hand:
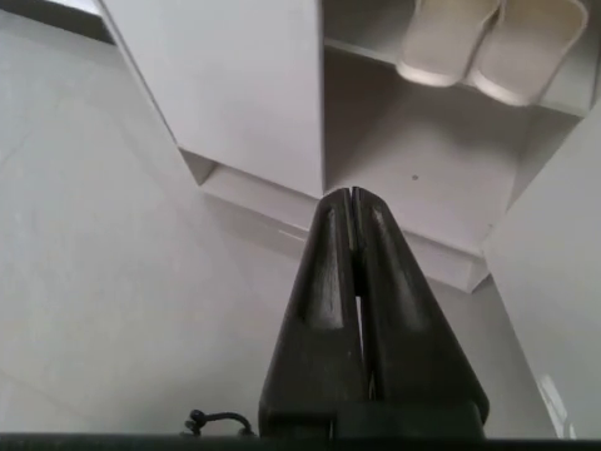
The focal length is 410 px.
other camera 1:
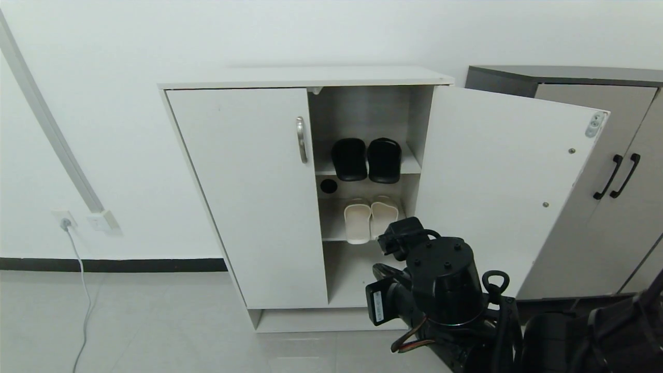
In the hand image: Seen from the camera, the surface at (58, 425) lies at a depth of 28.2 inches.
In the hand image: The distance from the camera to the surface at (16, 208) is 36.1 inches.
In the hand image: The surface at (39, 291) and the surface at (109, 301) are 5.9 inches apart.
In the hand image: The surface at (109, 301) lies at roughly 31.5 inches from the camera.
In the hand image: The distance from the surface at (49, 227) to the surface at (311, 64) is 28.2 inches.
